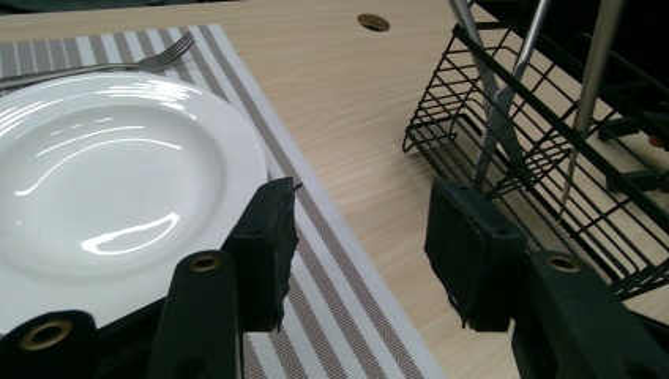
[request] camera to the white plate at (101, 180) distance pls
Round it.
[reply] 26 cm
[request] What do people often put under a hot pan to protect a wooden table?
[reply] A trivet
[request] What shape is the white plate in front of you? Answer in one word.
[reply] Round
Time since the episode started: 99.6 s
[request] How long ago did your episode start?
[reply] 99.6 seconds
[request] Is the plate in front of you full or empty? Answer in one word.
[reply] Empty
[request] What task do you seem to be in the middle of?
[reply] I seem to be setting a place at the table with cutlery from the rack.
